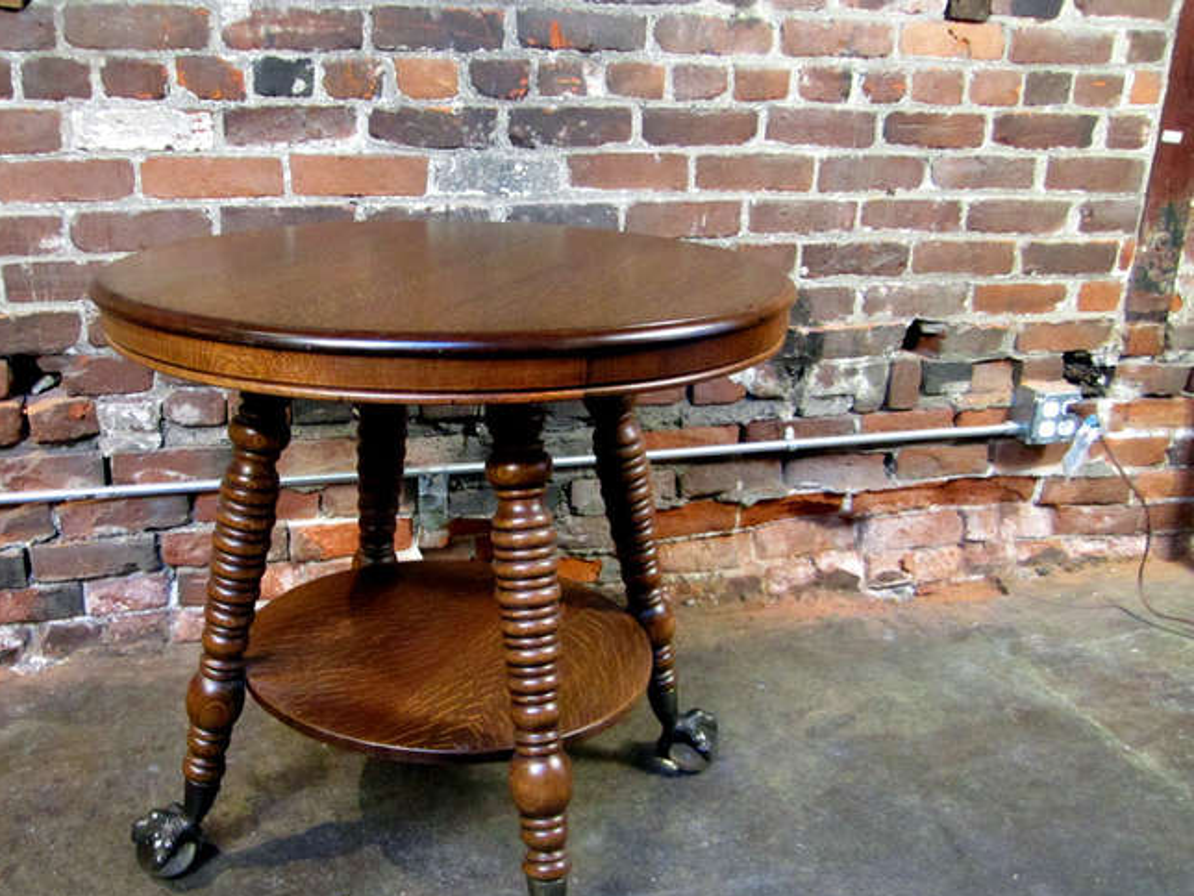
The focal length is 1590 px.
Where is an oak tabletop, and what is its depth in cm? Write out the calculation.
Position in the image: (443, 291)
Edge pixels: (93, 286), (793, 291)
Apparent span = √((793 - 93)² + (291 - 286)²) = 700 px
Actual span ≈ 67.7 cm
Distance = focal length · actual span / apparent span = 1590 · 67.7 / 700 = 153.8 cm
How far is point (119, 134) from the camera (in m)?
1.975
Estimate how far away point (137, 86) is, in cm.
195.9
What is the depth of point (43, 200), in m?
1.986
